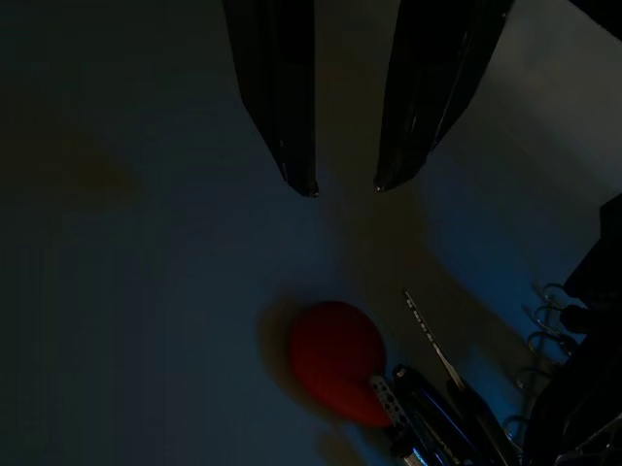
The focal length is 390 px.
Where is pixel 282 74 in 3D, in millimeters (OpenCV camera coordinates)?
(-5, -29, 68)

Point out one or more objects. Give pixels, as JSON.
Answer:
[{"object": "red fob", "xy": [338, 361]}]

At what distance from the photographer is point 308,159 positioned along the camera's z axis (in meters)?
0.09

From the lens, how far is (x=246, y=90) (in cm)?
7.6

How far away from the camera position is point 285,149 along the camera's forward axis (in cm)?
8.6

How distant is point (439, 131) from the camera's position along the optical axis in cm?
8.3

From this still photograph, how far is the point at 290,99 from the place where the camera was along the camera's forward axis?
73 millimetres

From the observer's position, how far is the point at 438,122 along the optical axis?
0.08 meters

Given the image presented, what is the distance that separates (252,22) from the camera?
6.4cm

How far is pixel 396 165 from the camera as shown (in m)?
0.09
